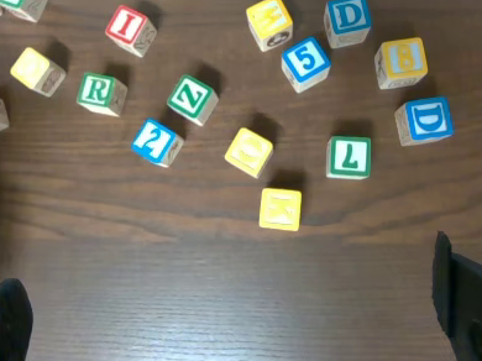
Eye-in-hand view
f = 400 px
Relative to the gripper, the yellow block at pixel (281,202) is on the right.
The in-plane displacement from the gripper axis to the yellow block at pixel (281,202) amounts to 4.7 cm to the right and 9.3 cm down.
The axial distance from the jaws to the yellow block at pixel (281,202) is 19.6 cm.
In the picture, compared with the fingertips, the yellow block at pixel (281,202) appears higher.
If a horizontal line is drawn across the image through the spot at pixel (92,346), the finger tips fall above it.
